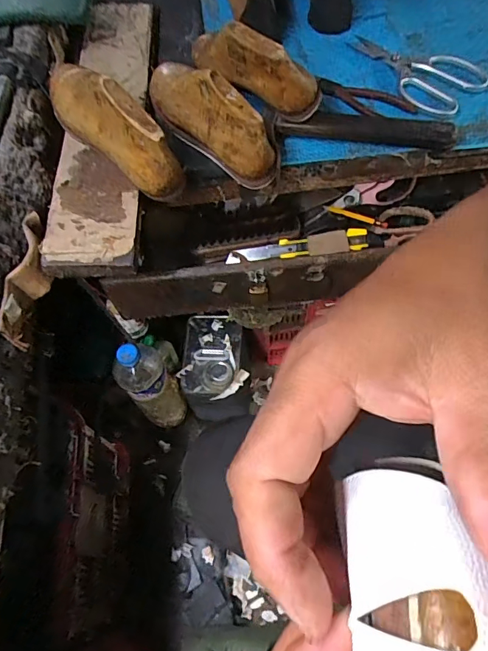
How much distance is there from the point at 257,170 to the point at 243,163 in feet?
0.06

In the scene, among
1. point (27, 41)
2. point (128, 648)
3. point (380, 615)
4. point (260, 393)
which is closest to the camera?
point (380, 615)

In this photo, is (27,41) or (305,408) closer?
(305,408)

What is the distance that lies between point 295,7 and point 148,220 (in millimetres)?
412

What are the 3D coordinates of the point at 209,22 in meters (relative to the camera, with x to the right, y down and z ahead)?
(-0.055, -0.475, 0.685)

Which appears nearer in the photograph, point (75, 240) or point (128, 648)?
point (75, 240)

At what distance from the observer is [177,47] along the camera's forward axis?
69.4 cm

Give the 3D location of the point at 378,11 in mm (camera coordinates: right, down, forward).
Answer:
(208, -486, 677)

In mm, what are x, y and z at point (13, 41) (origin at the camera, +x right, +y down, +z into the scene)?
(-294, -361, 556)

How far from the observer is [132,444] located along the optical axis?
95.1 cm

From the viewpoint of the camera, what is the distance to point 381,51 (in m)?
0.62

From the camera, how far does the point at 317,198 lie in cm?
66.1

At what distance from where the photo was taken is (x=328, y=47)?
0.65m

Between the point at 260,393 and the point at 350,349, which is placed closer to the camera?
the point at 350,349

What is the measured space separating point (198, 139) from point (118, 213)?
0.15m

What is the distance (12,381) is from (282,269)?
0.33 m

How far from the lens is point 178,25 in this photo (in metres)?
0.69

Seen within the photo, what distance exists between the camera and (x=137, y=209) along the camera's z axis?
0.49m

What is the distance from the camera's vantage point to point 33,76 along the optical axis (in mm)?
539

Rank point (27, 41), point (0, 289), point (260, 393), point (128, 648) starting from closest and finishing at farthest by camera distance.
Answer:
point (0, 289)
point (27, 41)
point (128, 648)
point (260, 393)

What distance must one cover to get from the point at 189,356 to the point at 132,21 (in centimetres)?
54.3

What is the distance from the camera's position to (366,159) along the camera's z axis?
0.56 m

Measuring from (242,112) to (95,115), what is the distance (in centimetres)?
16.3
